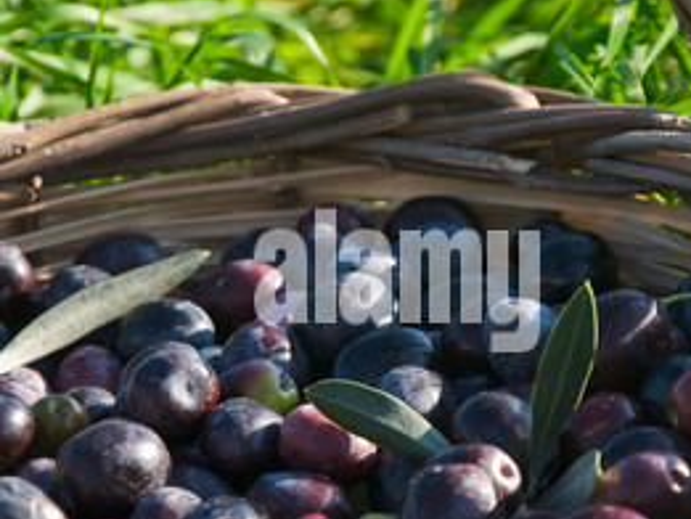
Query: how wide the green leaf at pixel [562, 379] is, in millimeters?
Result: The width across the green leaf at pixel [562, 379] works out to 10 millimeters.
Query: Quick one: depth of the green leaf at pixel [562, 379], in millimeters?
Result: From where the picture was taken, the green leaf at pixel [562, 379] is about 521 millimeters away.
